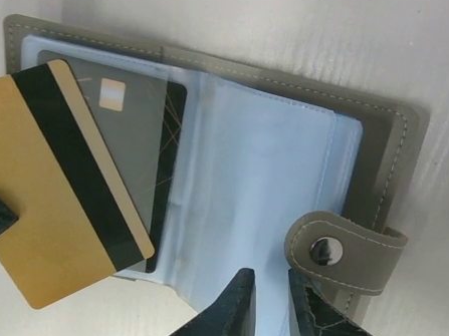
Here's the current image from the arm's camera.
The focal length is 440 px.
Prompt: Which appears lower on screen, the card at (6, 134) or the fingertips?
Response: the fingertips

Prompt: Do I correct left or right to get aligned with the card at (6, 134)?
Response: left

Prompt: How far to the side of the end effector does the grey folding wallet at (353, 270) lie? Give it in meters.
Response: 0.025 metres right

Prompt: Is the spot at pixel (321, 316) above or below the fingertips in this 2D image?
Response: below

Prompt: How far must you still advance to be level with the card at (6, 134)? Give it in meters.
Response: 0.040 metres

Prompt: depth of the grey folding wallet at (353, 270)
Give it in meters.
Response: 0.130 metres

